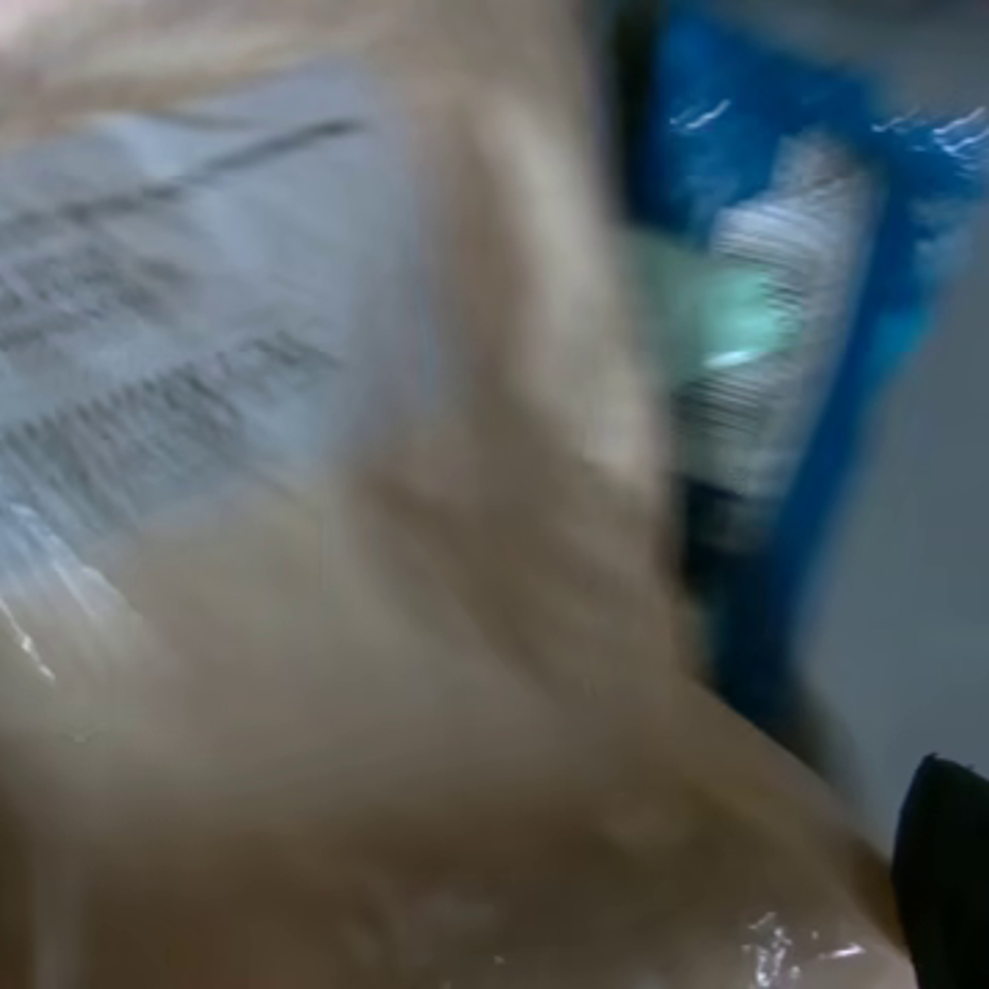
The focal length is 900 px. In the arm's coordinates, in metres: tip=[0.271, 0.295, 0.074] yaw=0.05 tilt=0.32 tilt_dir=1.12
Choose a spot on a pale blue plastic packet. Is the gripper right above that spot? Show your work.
Pale blue plastic packet: pixel (820, 190)
Where the gripper would land: (386, 758)
Error right in the picture ≈ 0.066 m
Error up in the picture ≈ 0.072 m
Picture right, in the arm's axes = (cos(yaw), sin(yaw)) = (cos(0.05), sin(0.05)) = (0.999, 0.050)
Picture up, in the arm's axes = (-sin(yaw), cos(yaw)) = (-0.050, 0.999)
Move = error right · picture right + error up · picture up = 0.066 · (0.999, 0.050) + 0.072 · (-0.050, 0.999) = (0.062, 0.075) m
New position = tip + move = (0.271, 0.295) + (0.062, 0.075) = (0.333, 0.370) m
Distance to move = √(0.062² + 0.075²) = 0.097 m
Lined up (within 0.02 m)? 0.097 ≥ 0.02, so no
